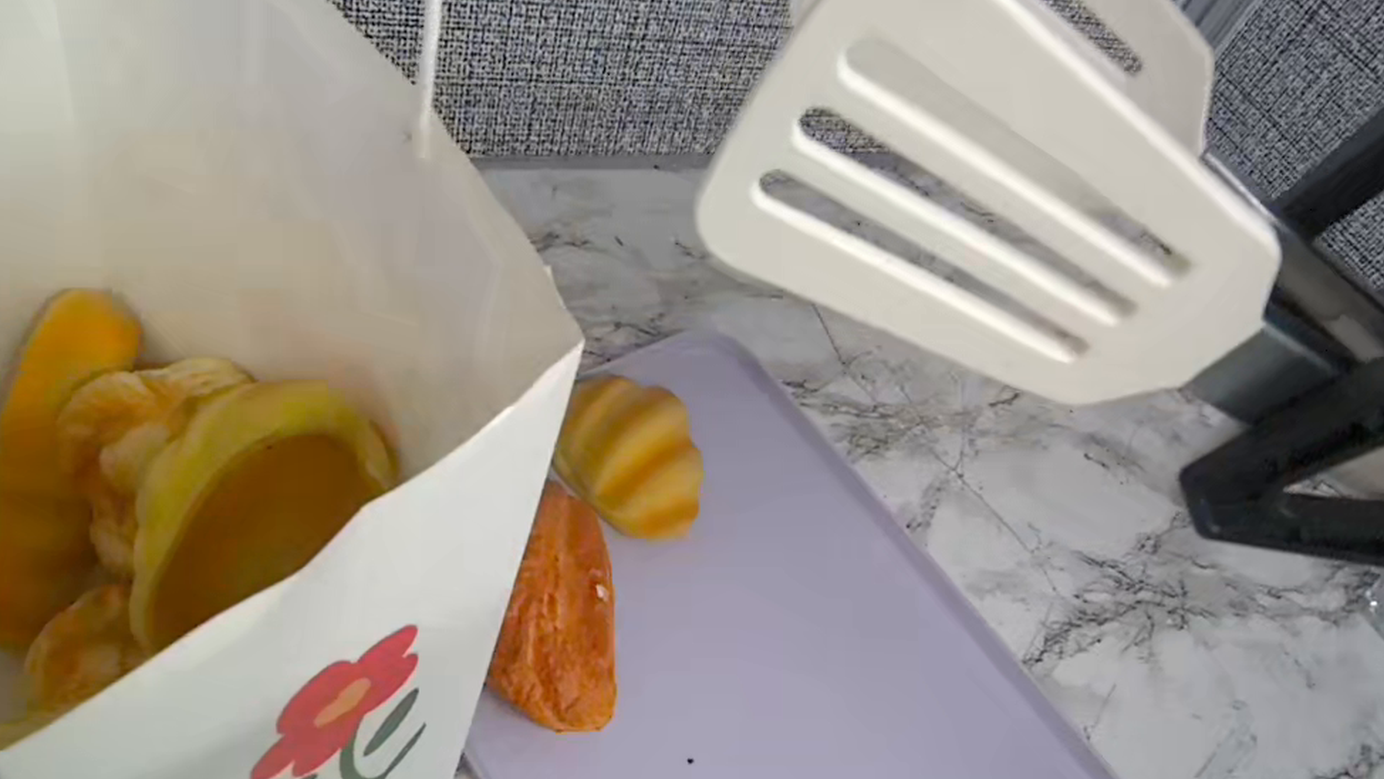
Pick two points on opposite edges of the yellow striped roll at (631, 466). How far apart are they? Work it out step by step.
Real span ≈ 7.0 cm
Endpoints: (613, 529), (654, 386)
Span in the image = sqrt((654 - 613)^2 + (529 - 386)^2) = 149 px
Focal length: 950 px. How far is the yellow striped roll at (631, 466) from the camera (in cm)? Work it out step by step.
Distance from the camera = focal length * real span / span in the image = 950 * 7.0 / 149 = 44.6 cm
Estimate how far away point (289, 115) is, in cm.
23.8
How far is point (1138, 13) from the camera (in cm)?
19.0
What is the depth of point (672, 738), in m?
0.429
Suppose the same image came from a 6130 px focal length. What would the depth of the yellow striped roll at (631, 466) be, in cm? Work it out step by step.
Distance from the camera = focal length * real span / span in the image = 6130 * 7.0 / 149 = 288.0 cm
